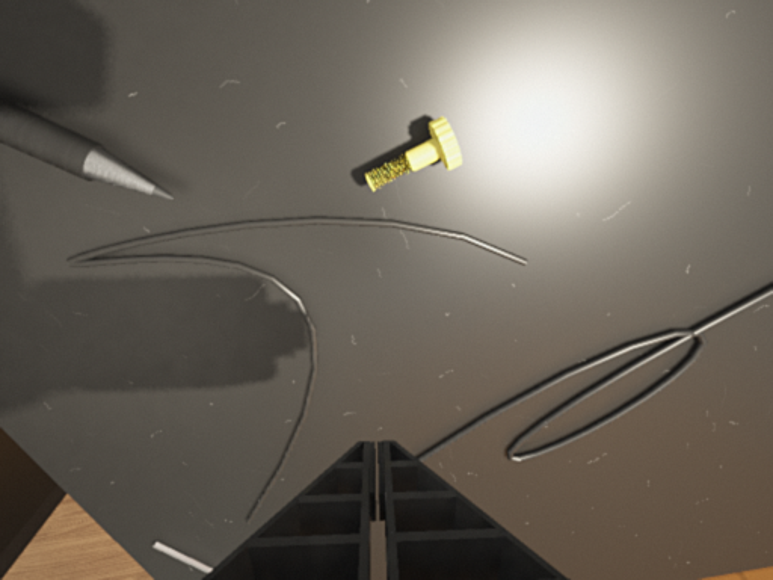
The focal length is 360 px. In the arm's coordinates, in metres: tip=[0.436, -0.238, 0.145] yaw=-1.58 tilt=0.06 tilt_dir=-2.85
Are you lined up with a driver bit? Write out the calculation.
Driver bit: pixel (181, 556)
Where the gripper would land: (371, 310)
Gap right in the image ≈ -0.144 m
Gap up in the image ≈ -0.202 m
Image right, in the arm's axes = (cos(yaw), sin(yaw)) = (cos(-1.58), sin(-1.58)) = (-0.009, -1.000)
Image up, in the arm's axes = (-sin(yaw), cos(yaw)) = (1.000, -0.009)
Move = gap right * image right + gap up * image up = -0.144 * (-0.009, -1.000) + (-0.202) * (1.000, -0.009) = (-0.201, 0.146) m
New position = tip + move = (0.436, -0.238) + (-0.201, 0.146) = (0.235, -0.092) m
Distance to move = sqrt((-0.201)^2 + 0.146^2) = 0.248 m
Lined up (within 0.02 m)? 0.248 >= 0.02, so no
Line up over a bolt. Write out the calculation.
Bolt: pixel (421, 154)
Where the gripper would land: (371, 310)
Gap right in the image ≈ 0.020 m
Gap up in the image ≈ 0.076 m
Image right, in the arm's axes = (cos(yaw), sin(yaw)) = (cos(-1.58), sin(-1.58)) = (-0.009, -1.000)
Image up, in the arm's axes = (-sin(yaw), cos(yaw)) = (1.000, -0.009)
Move = gap right * image right + gap up * image up = 0.020 * (-0.009, -1.000) + 0.076 * (1.000, -0.009) = (0.076, -0.021) m
New position = tip + move = (0.436, -0.238) + (0.076, -0.021) = (0.512, -0.259) m
Distance to move = sqrt(0.076^2 + (-0.021)^2) = 0.079 m
Lined up before the move (within 0.02 m)? 0.079 >= 0.02, so no
